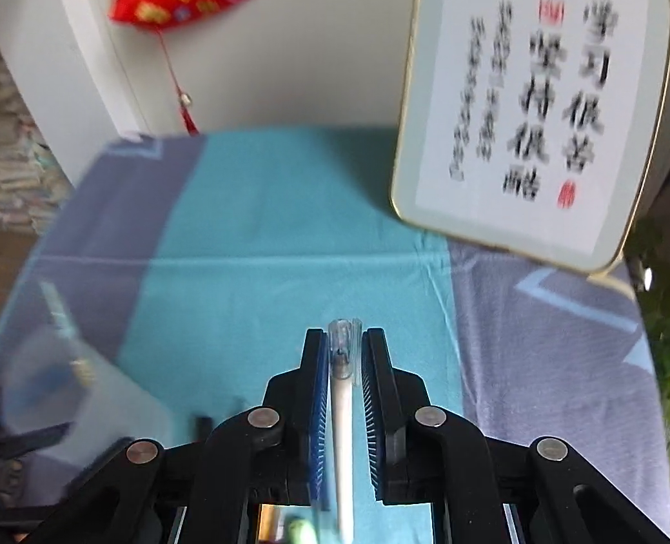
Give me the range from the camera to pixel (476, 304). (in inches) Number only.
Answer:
10.6
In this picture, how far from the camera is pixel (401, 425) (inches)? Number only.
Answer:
3.0
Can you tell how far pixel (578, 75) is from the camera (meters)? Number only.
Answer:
0.207
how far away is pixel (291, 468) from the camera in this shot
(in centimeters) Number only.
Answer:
7.2
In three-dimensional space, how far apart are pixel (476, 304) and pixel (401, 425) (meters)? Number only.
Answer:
0.212
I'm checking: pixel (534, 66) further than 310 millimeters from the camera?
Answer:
no
